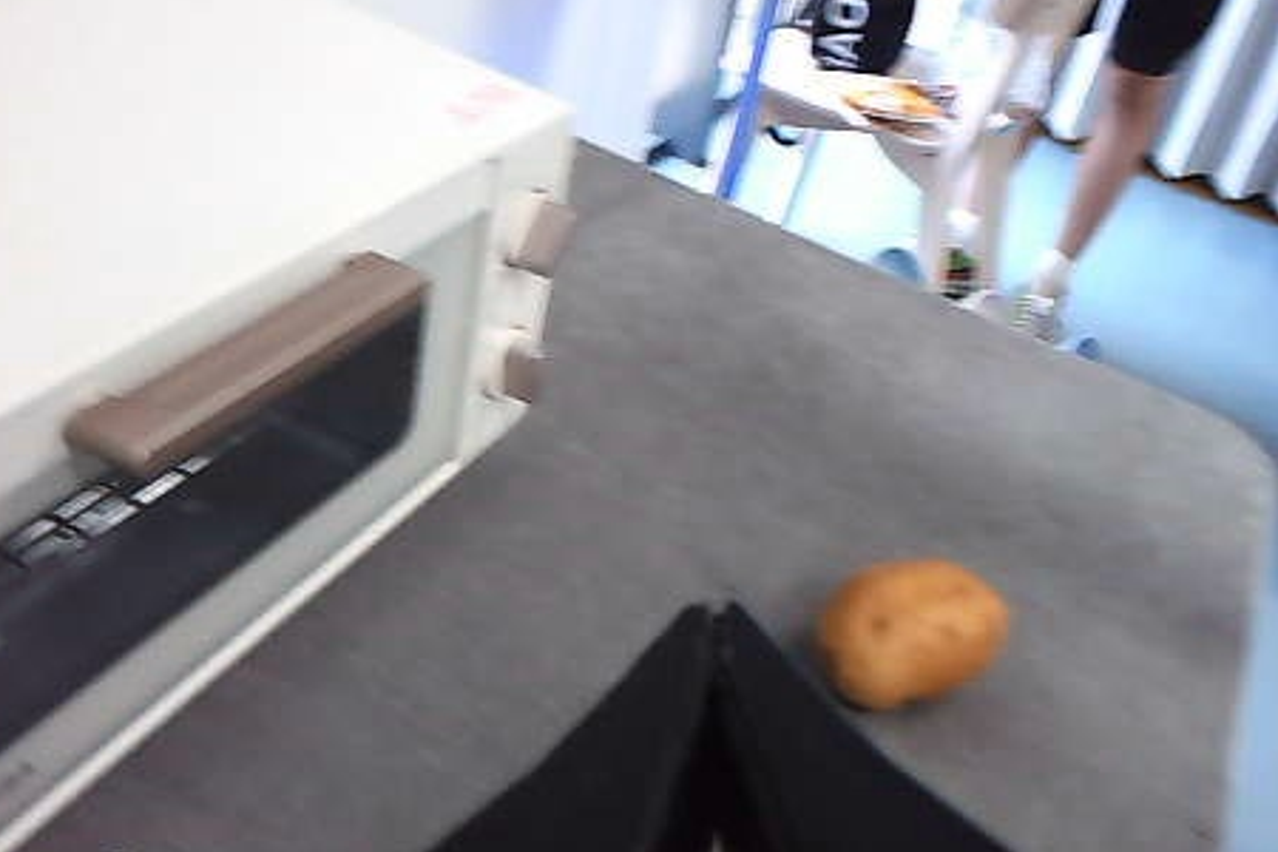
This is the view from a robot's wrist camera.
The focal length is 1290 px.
Quick check: the brown potato at (907, 629) wider than 12 centimeters?
=> Nope
What's the depth of the brown potato at (907, 629) in this frame, in centimetres? Roughly is fine.
=> The brown potato at (907, 629) sits about 57 centimeters away.
I need the length of the brown potato at (907, 629). I need it in centimetres. Roughly is fine.
=> It measures roughly 9 centimeters.
